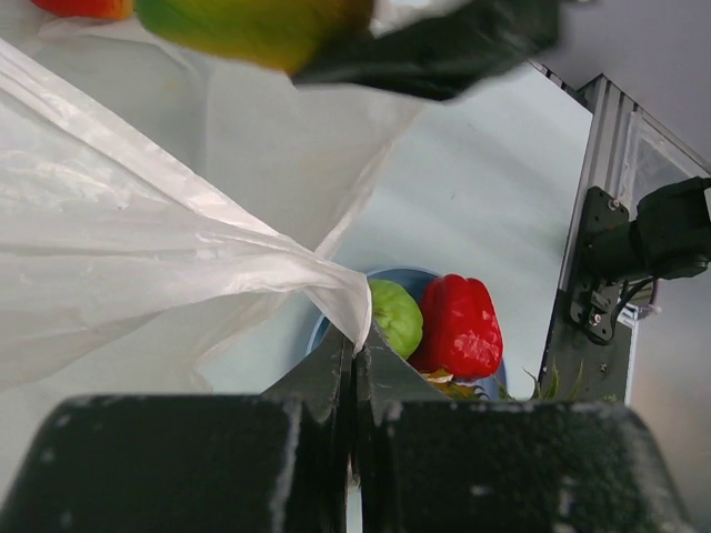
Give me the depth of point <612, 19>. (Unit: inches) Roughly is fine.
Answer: 23 inches
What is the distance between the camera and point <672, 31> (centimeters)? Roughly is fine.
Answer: 58 centimeters
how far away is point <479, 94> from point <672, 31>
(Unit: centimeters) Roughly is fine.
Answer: 29 centimeters
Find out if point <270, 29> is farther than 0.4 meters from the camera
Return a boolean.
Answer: False
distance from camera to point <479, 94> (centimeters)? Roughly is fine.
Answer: 54 centimeters
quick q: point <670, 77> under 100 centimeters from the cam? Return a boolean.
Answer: True
